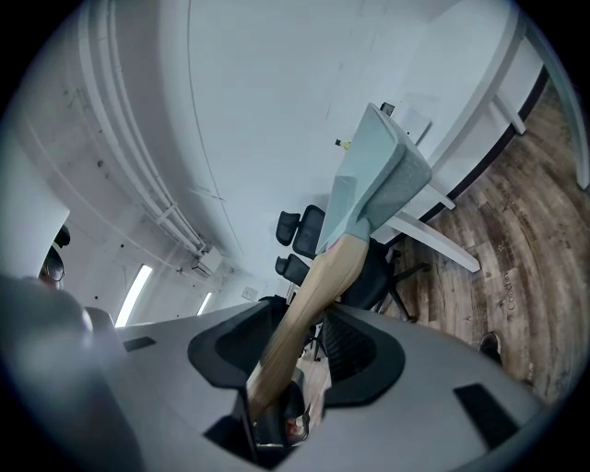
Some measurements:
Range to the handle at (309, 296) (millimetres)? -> 98 millimetres
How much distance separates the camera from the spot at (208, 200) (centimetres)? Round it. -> 194 centimetres
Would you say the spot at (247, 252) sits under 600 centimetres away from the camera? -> Yes
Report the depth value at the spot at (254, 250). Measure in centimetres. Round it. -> 297 centimetres
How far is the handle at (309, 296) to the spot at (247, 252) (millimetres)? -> 3415 millimetres
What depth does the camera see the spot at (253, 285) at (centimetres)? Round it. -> 567 centimetres
